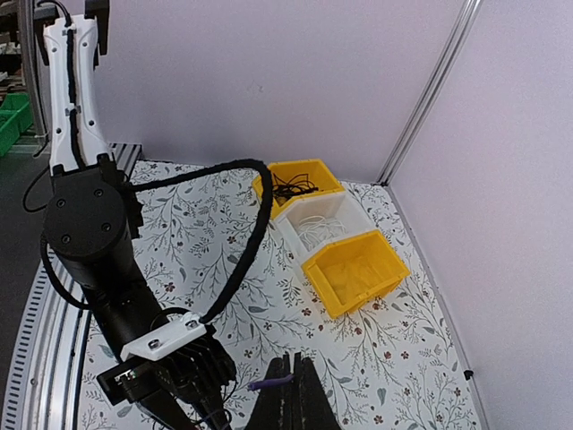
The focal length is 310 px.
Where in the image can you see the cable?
[272,382]

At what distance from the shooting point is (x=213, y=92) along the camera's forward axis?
680mm

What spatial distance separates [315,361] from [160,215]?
0.42 m

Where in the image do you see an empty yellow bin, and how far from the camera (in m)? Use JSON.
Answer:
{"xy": [355, 272], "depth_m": 0.623}

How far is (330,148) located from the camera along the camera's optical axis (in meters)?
0.84

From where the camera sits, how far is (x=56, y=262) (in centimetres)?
45.3

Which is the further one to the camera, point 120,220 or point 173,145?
point 173,145

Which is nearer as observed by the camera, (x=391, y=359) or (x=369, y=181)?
(x=391, y=359)

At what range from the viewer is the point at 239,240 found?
0.61m

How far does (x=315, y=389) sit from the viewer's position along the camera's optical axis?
0.07 meters

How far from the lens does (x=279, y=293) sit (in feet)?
1.80

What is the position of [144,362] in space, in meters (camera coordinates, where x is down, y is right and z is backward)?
(0.101, -0.096, -0.174)

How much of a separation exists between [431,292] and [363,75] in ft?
1.79

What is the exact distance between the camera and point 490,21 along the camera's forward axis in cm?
50.2

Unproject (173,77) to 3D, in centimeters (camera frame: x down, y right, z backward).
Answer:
(-31.7, -26.8, -63.4)

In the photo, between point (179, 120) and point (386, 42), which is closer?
point (386, 42)

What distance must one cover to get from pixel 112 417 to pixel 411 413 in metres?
0.48

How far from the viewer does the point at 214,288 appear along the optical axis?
52.2cm

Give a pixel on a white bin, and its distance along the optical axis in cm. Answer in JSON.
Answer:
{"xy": [318, 224], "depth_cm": 68.2}

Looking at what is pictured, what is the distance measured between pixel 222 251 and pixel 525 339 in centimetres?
61.2
